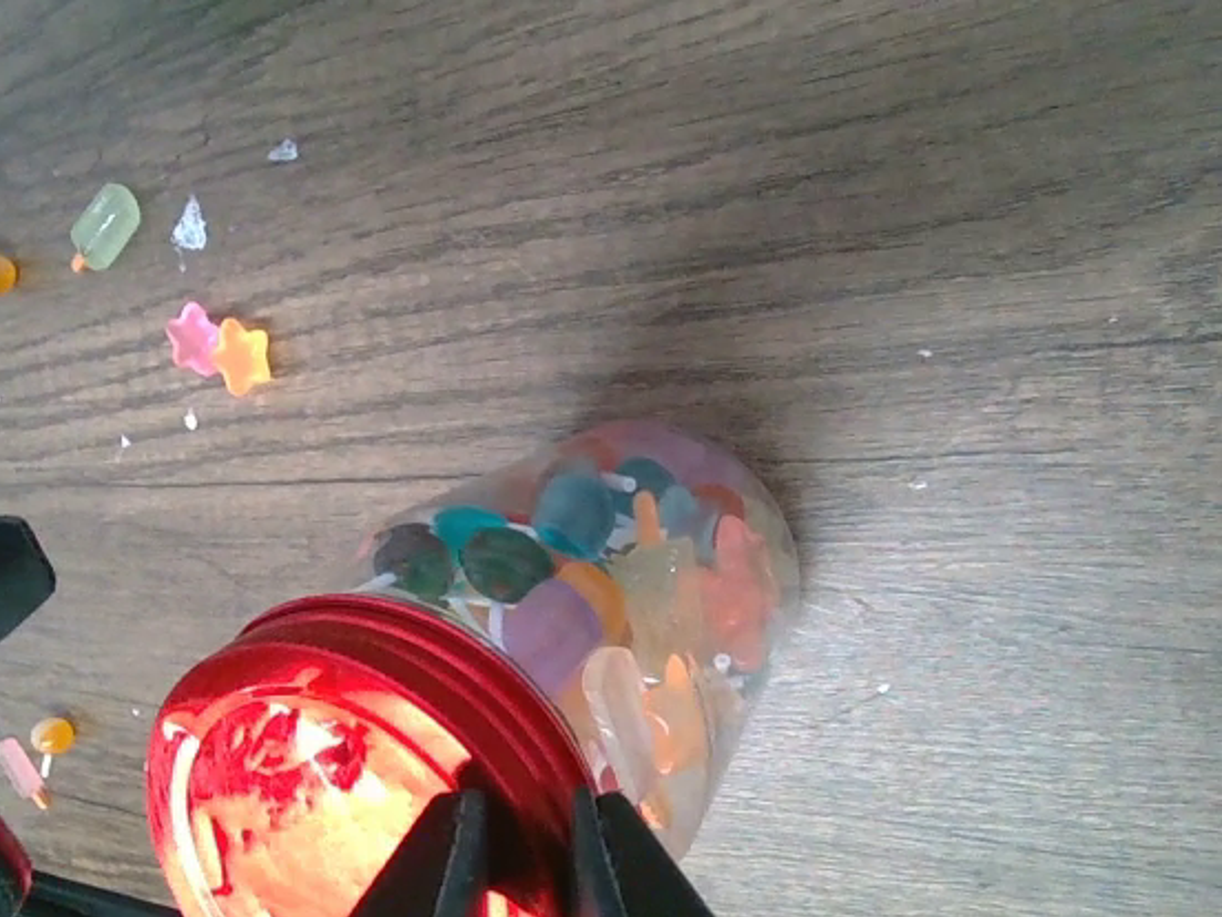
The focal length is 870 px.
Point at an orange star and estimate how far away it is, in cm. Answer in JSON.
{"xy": [240, 355], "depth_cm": 25.5}
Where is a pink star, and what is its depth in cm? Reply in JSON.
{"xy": [191, 331], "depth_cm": 26.2}
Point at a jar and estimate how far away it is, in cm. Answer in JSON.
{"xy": [565, 625], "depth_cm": 12.0}
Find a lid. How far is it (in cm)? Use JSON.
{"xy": [308, 740], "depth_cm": 10.1}
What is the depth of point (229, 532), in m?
0.284
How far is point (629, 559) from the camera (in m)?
0.142
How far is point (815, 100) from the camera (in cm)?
17.6
